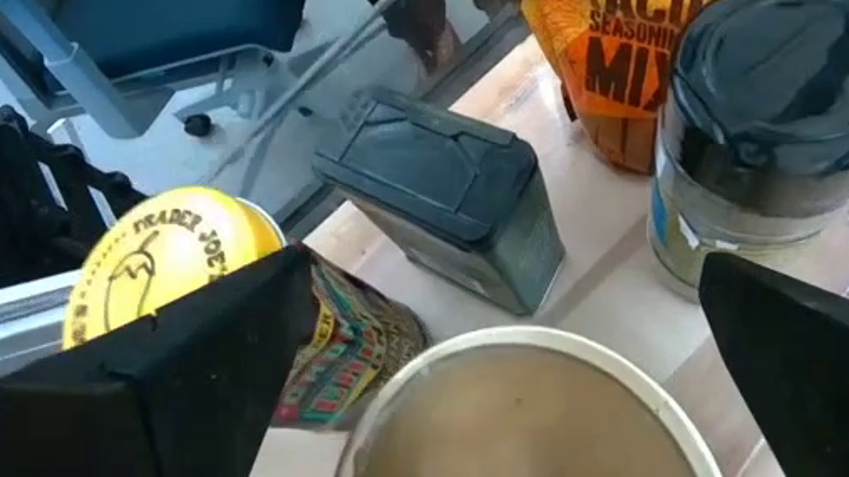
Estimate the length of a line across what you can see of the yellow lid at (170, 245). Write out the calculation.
True size ≈ 4.5 cm
Edges: (70, 296), (251, 205)
Size in the image = √((251 - 70)² + (296 - 205)²) = 203 px
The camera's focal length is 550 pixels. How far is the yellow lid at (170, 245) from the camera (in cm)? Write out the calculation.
Distance = focal length · true size / size in the image = 550 · 4.5 / 203 = 12.2 cm
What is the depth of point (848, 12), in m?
0.102
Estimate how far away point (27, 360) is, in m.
0.181
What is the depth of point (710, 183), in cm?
10.8
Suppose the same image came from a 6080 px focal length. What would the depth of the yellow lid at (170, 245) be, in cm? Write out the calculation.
Distance = focal length · true size / size in the image = 6080 · 4.5 / 203 = 134.8 cm
